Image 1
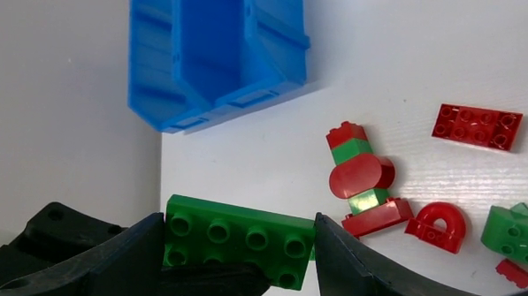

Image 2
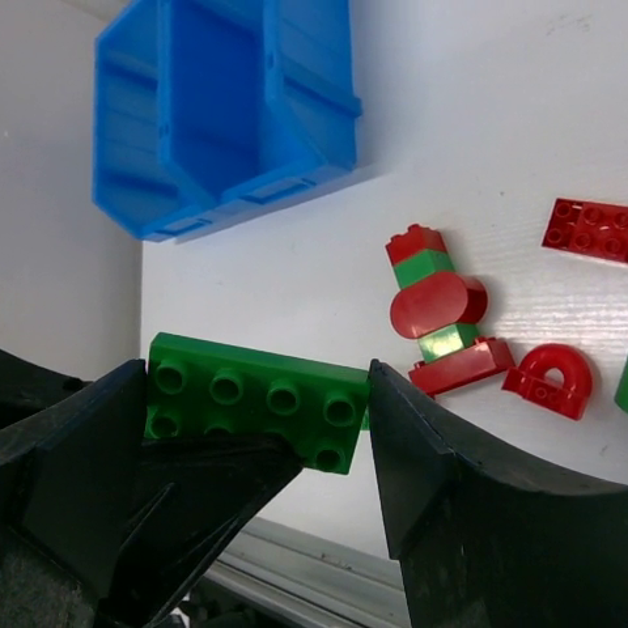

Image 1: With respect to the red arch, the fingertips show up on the left side of the frame.
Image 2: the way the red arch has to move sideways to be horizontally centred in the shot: left.
